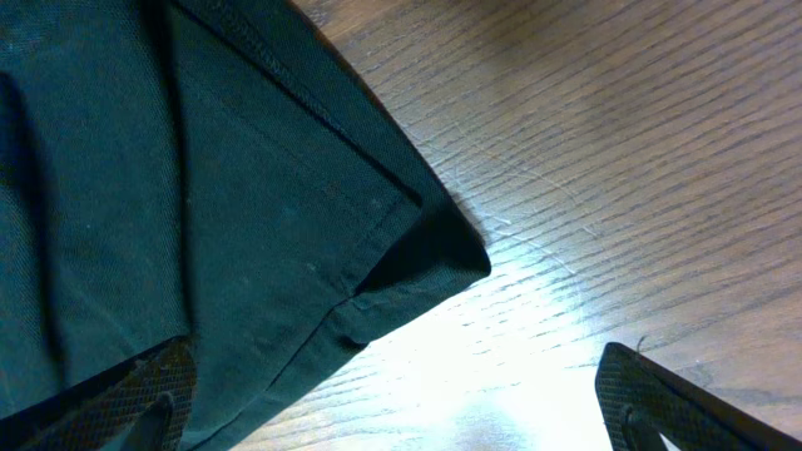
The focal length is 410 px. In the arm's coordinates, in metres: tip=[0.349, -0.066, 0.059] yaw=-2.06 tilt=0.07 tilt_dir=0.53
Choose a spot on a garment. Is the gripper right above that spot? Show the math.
Garment: pixel (252, 227)
Spot straight below the gripper: (407, 256)
Offset right in the image ≈ -0.063 m
Offset up in the image ≈ 0.005 m
Image right, in the arm's axes = (cos(yaw), sin(yaw)) = (cos(-2.06), sin(-2.06)) = (-0.470, -0.883)
Image up, in the arm's axes = (-sin(yaw), cos(yaw)) = (0.883, -0.470)
Move = offset right * image right + offset up * image up = -0.063 * (-0.470, -0.883) + 0.005 * (0.883, -0.470) = (0.034, 0.053) m
Goal = tip + move = (0.349, -0.066) + (0.034, 0.053) = (0.383, -0.013) m
Distance to move = sqrt(0.034^2 + 0.053^2) = 0.063 m
Lined up (within 0.02 m)? 0.063 >= 0.02, so no
